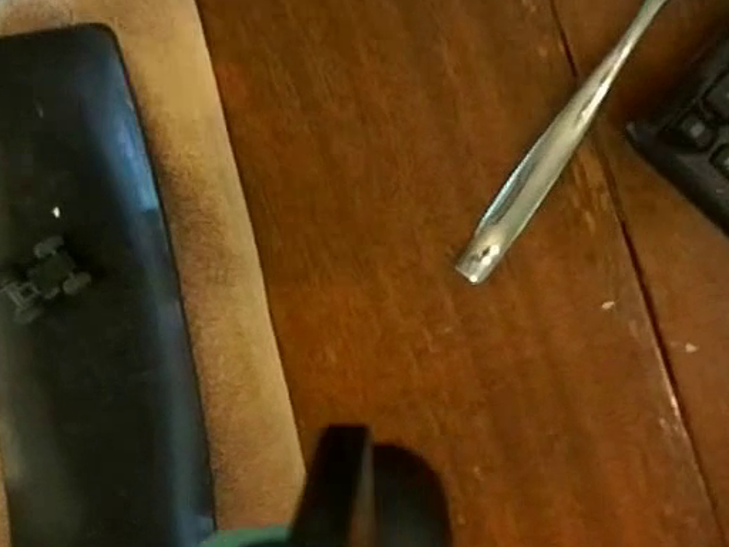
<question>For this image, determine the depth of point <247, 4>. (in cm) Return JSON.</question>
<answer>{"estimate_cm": 46}</answer>
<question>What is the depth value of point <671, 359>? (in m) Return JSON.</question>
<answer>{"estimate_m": 0.45}</answer>
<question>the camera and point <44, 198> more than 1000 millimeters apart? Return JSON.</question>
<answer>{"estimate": false}</answer>
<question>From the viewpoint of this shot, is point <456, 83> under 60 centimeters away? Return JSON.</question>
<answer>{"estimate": true}</answer>
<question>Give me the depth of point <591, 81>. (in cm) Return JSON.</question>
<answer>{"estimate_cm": 43}</answer>
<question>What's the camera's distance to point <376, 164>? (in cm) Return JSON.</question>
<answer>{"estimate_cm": 46}</answer>
